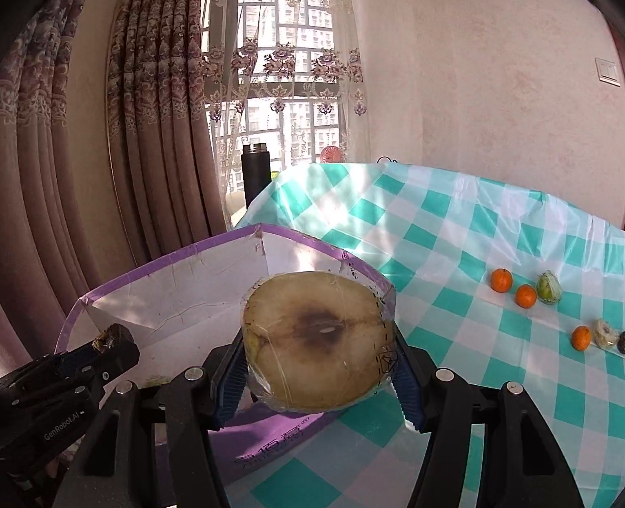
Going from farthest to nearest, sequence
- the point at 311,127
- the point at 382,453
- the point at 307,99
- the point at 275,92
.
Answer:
the point at 311,127, the point at 307,99, the point at 275,92, the point at 382,453

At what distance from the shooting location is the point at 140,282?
0.284 meters

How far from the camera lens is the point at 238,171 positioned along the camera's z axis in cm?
108.5

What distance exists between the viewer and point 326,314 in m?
0.097

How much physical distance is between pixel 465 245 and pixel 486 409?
1.488 ft

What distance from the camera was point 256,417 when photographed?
120mm

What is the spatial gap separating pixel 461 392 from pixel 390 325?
1.67 inches

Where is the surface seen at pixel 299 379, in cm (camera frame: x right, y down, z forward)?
(-0.5, 4.4, 8.0)

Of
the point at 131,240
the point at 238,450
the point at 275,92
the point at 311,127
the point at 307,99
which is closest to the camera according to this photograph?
the point at 238,450

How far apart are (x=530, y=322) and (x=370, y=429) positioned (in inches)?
11.85

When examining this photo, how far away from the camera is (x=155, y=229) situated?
750 mm

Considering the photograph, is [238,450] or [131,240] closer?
[238,450]

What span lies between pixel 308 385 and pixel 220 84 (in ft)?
3.528

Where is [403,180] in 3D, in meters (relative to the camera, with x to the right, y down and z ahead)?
(0.209, -0.172, 0.539)

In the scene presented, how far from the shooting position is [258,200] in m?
0.394

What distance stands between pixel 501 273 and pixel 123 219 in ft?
3.396

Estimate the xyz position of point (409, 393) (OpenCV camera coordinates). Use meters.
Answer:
(0.034, 0.048, 0.073)

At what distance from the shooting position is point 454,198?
0.463 meters

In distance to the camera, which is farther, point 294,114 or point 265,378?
point 294,114

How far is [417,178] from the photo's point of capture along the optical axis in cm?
51.8

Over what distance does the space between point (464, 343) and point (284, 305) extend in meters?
0.284

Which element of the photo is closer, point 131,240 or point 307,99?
point 131,240

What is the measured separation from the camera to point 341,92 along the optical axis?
104.5cm
